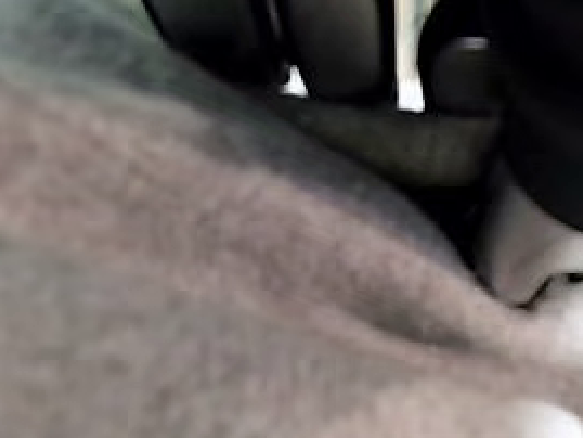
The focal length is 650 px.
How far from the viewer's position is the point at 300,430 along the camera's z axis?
9.0 cm

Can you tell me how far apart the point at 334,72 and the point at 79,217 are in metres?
0.042

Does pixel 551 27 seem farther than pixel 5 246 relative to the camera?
No

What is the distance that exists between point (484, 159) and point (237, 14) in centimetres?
4.1

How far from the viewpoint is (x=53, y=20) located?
101mm

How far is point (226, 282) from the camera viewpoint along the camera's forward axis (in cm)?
9.5

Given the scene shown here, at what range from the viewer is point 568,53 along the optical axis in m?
0.061

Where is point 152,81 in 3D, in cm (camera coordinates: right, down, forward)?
(-1.9, -2.0, 10.0)

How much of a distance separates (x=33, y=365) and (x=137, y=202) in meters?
0.023

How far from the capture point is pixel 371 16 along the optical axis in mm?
94

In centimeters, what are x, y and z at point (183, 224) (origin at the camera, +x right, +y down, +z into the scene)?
(-1.4, 0.1, 9.3)

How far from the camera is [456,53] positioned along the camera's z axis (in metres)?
0.089

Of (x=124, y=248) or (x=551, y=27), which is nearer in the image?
(x=551, y=27)

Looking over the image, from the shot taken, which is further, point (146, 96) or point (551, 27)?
point (146, 96)

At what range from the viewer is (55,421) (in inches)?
3.49

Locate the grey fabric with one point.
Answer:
(37, 380)

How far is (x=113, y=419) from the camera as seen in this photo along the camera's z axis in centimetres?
8.8
